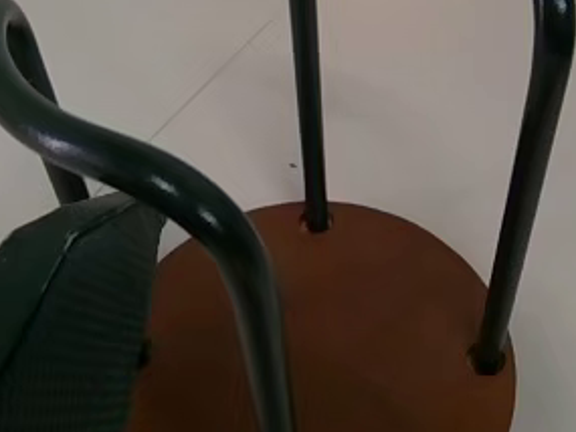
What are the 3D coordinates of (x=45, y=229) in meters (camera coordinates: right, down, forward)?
(-0.025, 0.001, 0.083)

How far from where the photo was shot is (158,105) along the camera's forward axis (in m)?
0.288

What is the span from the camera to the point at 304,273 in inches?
8.77

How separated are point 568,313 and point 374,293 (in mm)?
55

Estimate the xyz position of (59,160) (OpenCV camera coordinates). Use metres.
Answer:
(-0.025, -0.006, 0.091)

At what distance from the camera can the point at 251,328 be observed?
113mm

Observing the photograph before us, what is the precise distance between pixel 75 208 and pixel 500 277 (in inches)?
4.00

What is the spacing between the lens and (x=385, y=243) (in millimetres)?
228

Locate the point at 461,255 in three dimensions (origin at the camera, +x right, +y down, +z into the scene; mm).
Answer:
(52, 12, 236)

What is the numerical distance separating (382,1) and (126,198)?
248 millimetres

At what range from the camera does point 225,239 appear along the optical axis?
9.6 centimetres

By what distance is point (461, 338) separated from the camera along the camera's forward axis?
0.206 m

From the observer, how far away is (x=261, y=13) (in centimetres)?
31.9

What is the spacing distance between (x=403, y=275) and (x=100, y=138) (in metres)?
0.142

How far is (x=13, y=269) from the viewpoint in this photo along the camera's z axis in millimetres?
76

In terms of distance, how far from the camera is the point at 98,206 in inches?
3.58

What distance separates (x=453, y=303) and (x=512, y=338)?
0.020m
